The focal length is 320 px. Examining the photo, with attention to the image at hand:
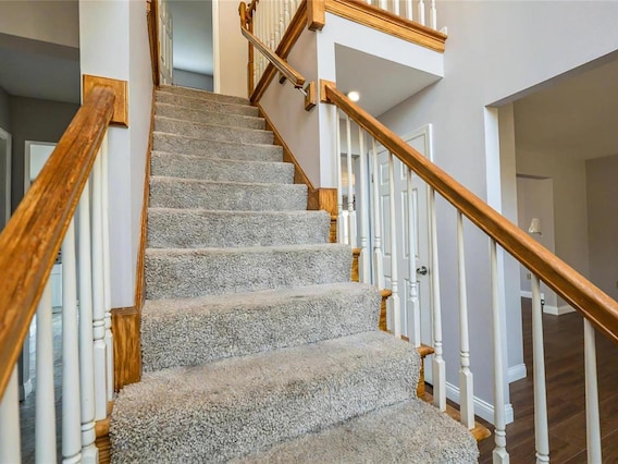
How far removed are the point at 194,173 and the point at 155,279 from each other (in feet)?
3.05

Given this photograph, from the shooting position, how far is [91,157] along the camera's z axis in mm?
728

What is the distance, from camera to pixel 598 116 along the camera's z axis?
121 inches

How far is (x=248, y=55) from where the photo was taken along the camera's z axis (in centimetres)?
405

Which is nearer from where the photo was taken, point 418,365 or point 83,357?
point 83,357

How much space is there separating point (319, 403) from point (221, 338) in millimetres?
403

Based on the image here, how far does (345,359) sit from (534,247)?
26.7 inches

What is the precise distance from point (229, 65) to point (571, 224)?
556cm

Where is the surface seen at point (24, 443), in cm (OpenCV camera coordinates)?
(-163, 121, 184)

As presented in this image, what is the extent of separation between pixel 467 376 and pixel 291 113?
1.92m

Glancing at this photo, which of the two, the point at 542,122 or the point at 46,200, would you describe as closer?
the point at 46,200

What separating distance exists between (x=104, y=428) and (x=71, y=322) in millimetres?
337

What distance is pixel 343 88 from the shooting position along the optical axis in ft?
7.84

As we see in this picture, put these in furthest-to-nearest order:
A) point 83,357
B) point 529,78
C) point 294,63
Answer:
1. point 294,63
2. point 529,78
3. point 83,357

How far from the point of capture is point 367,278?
5.10 ft

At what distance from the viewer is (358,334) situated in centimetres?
134

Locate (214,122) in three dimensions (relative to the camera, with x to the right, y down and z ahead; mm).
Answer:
(-782, -909, 2649)

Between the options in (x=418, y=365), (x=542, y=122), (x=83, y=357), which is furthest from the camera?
(x=542, y=122)

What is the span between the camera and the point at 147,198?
1605mm

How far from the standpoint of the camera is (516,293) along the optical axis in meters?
2.65

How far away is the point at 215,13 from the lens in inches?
167

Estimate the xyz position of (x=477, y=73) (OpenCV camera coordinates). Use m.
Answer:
(1.06, -1.00, 1.99)

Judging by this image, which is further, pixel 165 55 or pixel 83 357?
pixel 165 55
